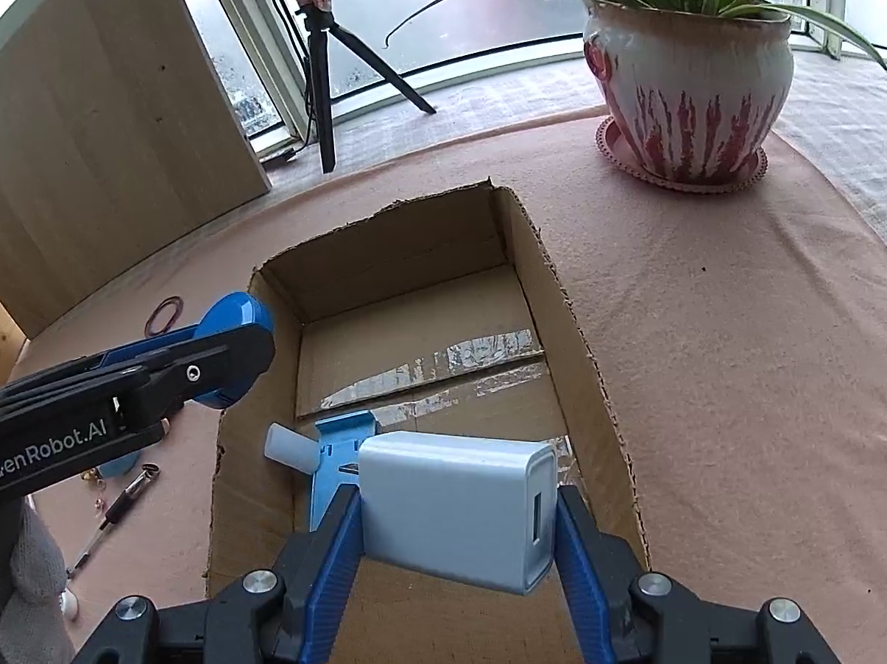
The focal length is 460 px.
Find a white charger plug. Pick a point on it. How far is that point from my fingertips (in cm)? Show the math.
Where the fingertips would meet: at (459, 503), depth ≈ 12.9 cm
White charger plug: at (451, 507), depth ≈ 9.9 cm
Ahead = object depth − fingertip depth = 9.9 − 12.9 = -3.0 cm
Right of the fingertips ≈ -0.2 cm
Down from the fingertips ≈ -0.8 cm
Straight-line distance = √(ahead² + right² + down²) = √((-3.0)² + (-0.2)² + (-0.8)²) = 3.1 cm
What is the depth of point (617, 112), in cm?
27.8
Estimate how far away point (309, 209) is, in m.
0.408
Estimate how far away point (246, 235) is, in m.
0.417
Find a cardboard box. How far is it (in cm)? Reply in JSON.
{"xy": [430, 315], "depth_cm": 28.1}
